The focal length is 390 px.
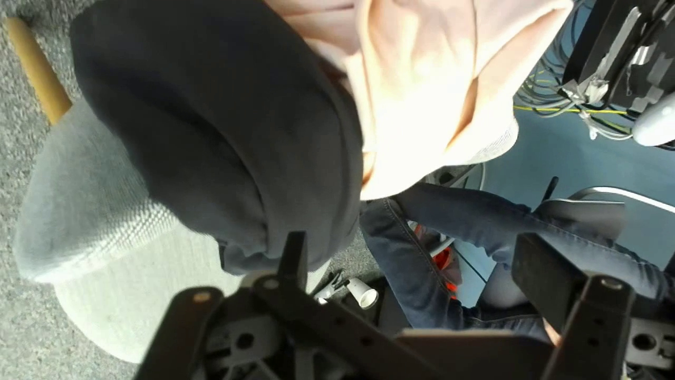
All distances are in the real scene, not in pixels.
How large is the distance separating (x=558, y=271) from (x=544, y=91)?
45.1 cm

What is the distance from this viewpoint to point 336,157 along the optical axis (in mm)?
206

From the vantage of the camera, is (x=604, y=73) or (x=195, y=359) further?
(x=604, y=73)

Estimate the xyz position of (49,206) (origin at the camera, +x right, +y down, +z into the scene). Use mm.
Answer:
(-201, 10, 269)

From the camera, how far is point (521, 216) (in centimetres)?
80.8

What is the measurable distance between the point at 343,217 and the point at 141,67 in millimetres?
127

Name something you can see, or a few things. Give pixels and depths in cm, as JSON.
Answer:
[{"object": "black cloth", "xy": [221, 116], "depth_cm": 17.7}, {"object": "peach cloth", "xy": [416, 95], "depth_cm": 19.5}, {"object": "grey chair", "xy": [89, 184], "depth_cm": 24.4}]

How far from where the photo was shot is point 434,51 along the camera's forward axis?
0.19 meters

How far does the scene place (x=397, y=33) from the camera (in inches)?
7.56

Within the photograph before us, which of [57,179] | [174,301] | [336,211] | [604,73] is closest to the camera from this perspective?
[174,301]

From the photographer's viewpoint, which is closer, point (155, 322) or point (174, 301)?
point (174, 301)

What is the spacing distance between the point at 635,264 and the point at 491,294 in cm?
30.5

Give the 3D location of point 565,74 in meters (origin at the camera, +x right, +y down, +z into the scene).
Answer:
(0.201, -0.105, 0.344)

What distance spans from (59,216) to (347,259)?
135.7 centimetres

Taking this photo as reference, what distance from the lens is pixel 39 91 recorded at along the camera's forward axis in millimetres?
536

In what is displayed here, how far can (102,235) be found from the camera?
0.20m

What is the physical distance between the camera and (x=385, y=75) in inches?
7.57

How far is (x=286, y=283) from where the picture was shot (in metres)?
0.12
